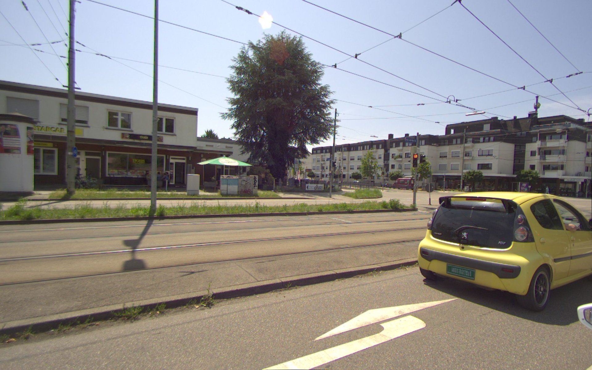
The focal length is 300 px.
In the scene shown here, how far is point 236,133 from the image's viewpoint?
41500 millimetres

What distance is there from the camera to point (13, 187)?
15.8 meters

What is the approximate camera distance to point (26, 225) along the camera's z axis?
7707mm

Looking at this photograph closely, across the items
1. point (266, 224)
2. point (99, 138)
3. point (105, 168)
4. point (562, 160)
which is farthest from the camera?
point (562, 160)

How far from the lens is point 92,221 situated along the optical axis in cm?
853

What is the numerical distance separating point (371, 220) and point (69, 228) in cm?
913

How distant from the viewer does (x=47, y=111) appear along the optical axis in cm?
2167

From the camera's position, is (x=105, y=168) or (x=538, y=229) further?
(x=105, y=168)

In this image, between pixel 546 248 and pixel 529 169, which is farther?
pixel 529 169

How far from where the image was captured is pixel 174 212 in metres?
10.1

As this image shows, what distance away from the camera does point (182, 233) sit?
736 centimetres

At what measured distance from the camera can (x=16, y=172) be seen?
15811mm

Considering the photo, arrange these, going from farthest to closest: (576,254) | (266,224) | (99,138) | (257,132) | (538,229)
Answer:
(257,132) > (99,138) > (266,224) > (576,254) > (538,229)

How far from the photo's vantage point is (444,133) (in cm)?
7199

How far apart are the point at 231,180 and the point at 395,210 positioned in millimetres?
12582

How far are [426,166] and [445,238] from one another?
204 ft

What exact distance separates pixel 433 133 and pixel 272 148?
51120 mm

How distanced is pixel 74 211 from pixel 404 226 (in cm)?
1021

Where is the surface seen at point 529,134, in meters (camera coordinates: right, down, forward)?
(47.45, -10.40, 62.26)

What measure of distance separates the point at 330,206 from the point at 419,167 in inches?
2156

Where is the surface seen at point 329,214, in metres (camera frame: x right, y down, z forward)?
(1.27, 1.09, 12.49)

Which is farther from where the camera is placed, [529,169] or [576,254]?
[529,169]

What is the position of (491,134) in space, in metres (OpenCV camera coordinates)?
(39.96, -10.58, 62.96)
